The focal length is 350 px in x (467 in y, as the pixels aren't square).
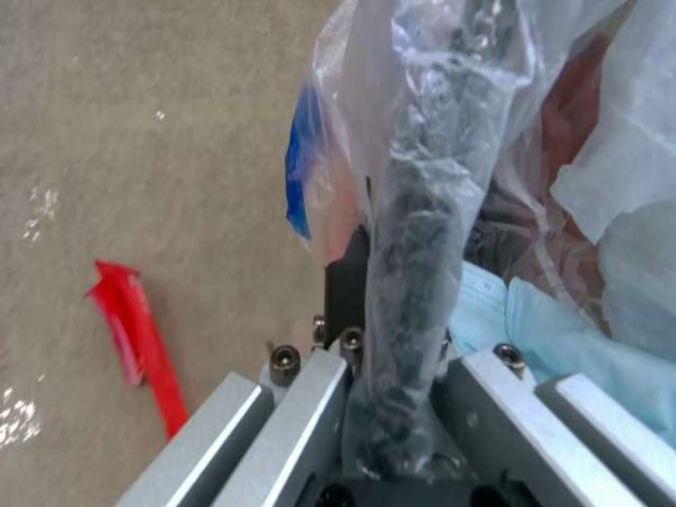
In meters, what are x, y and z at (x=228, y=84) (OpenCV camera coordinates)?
(-0.188, -0.216, 0.588)

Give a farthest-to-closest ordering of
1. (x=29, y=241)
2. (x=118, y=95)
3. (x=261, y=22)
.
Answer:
(x=261, y=22) → (x=118, y=95) → (x=29, y=241)

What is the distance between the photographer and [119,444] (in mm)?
420

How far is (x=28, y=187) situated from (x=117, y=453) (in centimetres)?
31.7

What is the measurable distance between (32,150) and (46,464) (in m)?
0.336

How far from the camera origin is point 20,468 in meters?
0.401

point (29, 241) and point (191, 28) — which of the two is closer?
point (29, 241)

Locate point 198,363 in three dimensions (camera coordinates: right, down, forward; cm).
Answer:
(-18.8, 11.1, 46.1)

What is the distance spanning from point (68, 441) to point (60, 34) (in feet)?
1.597

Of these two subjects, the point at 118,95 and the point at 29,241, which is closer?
the point at 29,241

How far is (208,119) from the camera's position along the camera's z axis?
1.847 feet

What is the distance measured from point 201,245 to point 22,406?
25.4 cm

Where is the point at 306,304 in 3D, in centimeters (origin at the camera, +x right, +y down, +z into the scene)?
(-4.6, 5.6, 50.4)

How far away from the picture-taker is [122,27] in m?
0.587

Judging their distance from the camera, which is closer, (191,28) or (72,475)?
(72,475)

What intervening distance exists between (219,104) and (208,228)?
171 millimetres

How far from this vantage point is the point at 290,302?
1.652ft

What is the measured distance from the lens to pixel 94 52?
22.23 inches

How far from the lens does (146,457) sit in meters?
0.420

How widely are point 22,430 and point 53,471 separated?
0.055 m

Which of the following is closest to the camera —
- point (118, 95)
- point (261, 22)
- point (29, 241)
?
point (29, 241)

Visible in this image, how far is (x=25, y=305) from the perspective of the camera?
0.448 meters

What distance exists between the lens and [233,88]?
1.924 feet
